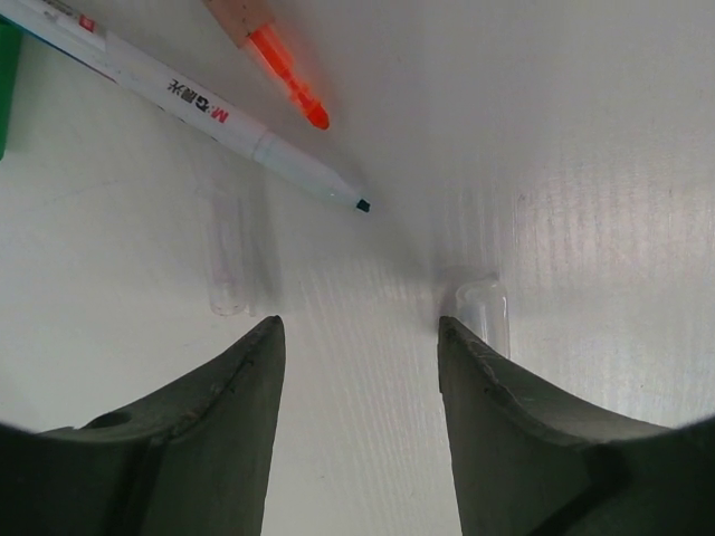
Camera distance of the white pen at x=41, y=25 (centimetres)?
~11.1 cm.
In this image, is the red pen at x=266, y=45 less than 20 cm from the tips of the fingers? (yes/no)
Yes.
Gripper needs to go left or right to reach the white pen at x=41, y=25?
Left.
